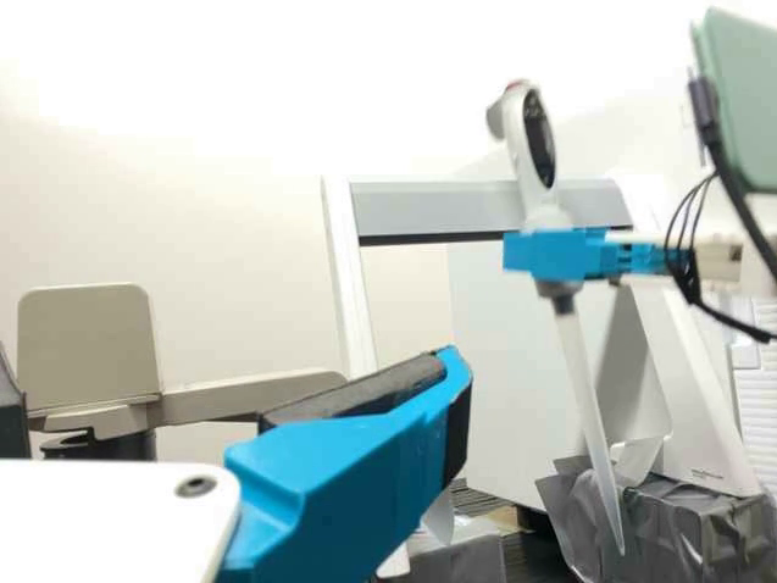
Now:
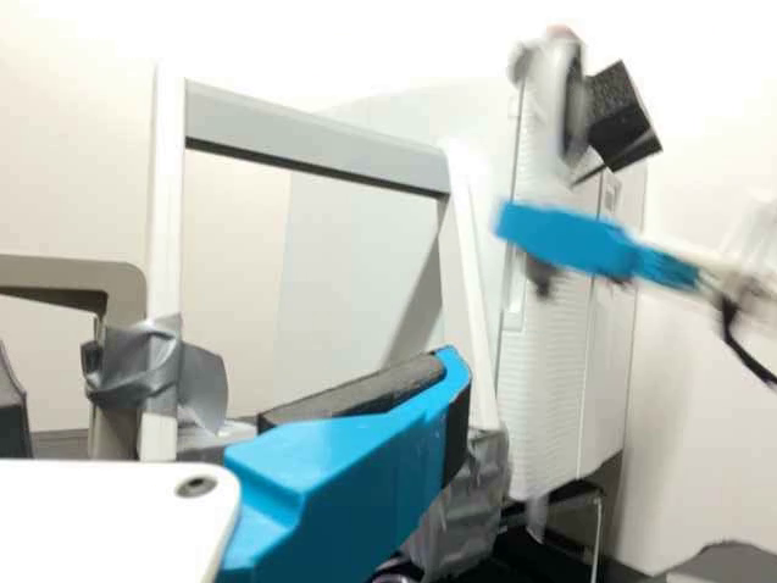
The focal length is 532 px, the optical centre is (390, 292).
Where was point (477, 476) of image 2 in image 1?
[744, 554]
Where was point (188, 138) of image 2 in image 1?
[360, 237]
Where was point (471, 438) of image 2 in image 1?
[728, 509]
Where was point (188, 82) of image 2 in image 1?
[351, 184]
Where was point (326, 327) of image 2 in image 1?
[512, 387]
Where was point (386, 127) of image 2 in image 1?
hidden
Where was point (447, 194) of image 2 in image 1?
[630, 226]
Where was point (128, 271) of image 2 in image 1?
[332, 379]
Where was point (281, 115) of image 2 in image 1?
[439, 191]
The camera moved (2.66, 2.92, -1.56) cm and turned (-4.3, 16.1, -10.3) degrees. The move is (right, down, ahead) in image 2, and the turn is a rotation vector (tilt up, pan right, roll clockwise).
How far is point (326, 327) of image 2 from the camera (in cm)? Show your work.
In image 1: (512, 387)
Lens distortion: small
Corrected for the turn = (512, 387) rotated by (4.3, -16.1, 10.3) degrees = (346, 351)
Parallax in y = 351 - 327 = 24 px
Pixels from centre = 351 - 292 = 59 px
Depth = (focal length × move down - pixels from centre × move ahead) / parallax = (532 × 2.92 - 59 × (-1.56)) / 24 = (1553.44 - (-92.04)) / 24 = 1645.48 / 24 = 68.6 cm
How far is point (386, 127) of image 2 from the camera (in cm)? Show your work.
In image 1: hidden, so can't triangulate
Estimated depth ≈ 66.3 cm
